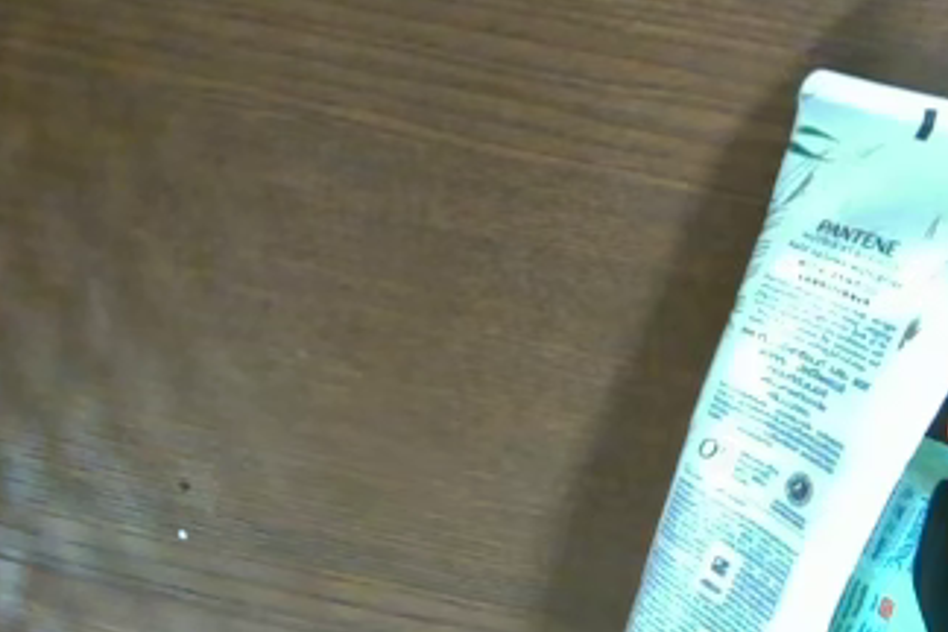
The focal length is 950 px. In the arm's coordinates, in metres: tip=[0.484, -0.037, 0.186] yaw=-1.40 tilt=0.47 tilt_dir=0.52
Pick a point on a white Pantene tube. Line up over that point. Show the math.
White Pantene tube: at (926, 191)
Going straight down, the gripper lands at: (564, 305)
Error right in the picture ≈ 0.090 m
Error up in the picture ≈ 0.035 m
Picture right, in the arm's axes = (cos(yaw), sin(yaw)) = (cos(-1.40), sin(-1.40)) = (0.170, -0.985)
Picture up, in the arm's axes = (-sin(yaw), cos(yaw)) = (0.985, 0.170)
Move = error right × picture right + error up × picture up = 0.090 × (0.170, -0.985) + 0.035 × (0.985, 0.170) = (0.050, -0.083) m
New position = tip + move = (0.484, -0.037) + (0.050, -0.083) = (0.534, -0.120) m
Distance to move = √(0.050² + (-0.083)²) = 0.097 m
Already lined up (within 0.02 m)? 0.097 ≥ 0.02, so no
